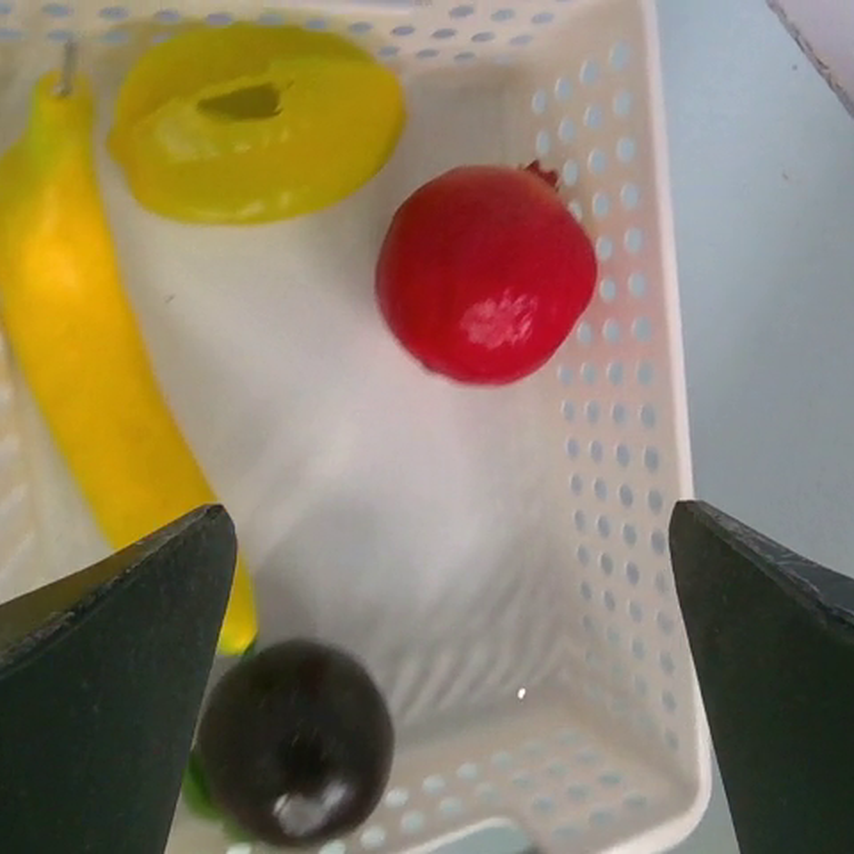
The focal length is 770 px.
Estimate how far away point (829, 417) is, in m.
0.397
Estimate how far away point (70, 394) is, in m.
0.222
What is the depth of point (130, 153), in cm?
21.8
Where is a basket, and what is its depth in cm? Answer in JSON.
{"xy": [449, 507], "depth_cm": 30.9}
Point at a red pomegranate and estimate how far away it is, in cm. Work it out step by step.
Pixel: (486, 253)
Edges: (388, 326), (578, 225)
Apparent size = sqrt((578 - 388)**2 + (326 - 225)**2) = 215 px
Actual size ~ 7.1 cm
Distance from the camera = focal length * actual size / apparent size = 770 * 7.1 / 215 = 25.4 cm
